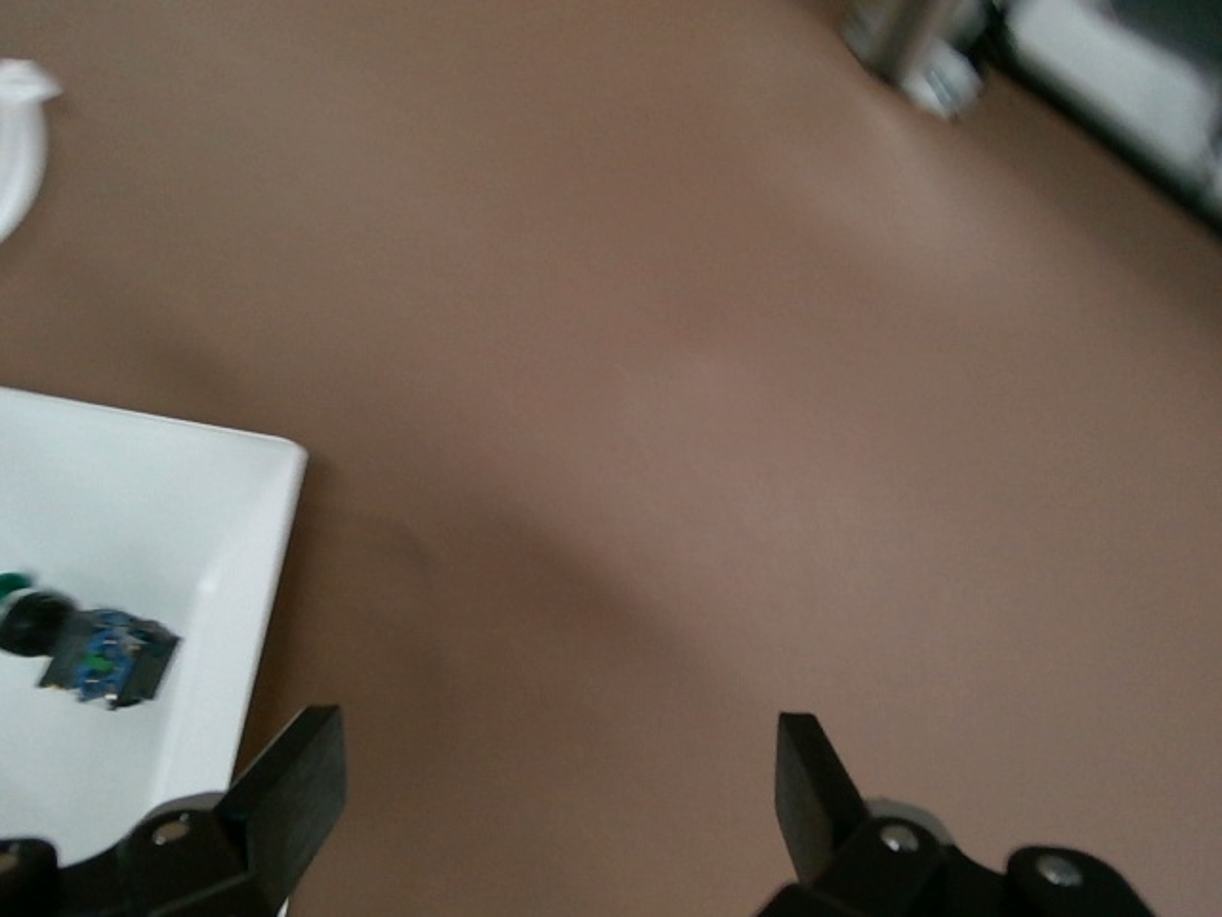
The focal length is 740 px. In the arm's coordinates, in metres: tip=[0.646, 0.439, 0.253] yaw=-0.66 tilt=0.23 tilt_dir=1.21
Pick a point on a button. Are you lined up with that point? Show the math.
Button: at (84, 650)
Where the gripper would land: (625, 615)
Error right in the picture ≈ -0.238 m
Error up in the picture ≈ -0.005 m
Picture right, in the arm's axes = (cos(yaw), sin(yaw)) = (cos(-0.66), sin(-0.66)) = (0.790, -0.613)
Picture up, in the arm's axes = (-sin(yaw), cos(yaw)) = (0.613, 0.790)
Move = error right × picture right + error up × picture up = -0.238 × (0.790, -0.613) + (-0.005) × (0.613, 0.790) = (-0.191, 0.142) m
Target = tip + move = (0.646, 0.439) + (-0.191, 0.142) = (0.455, 0.581) m
Length of the move = √((-0.191)² + 0.142²) = 0.238 m
Lined up (within 0.02 m)? 0.238 ≥ 0.02, so no
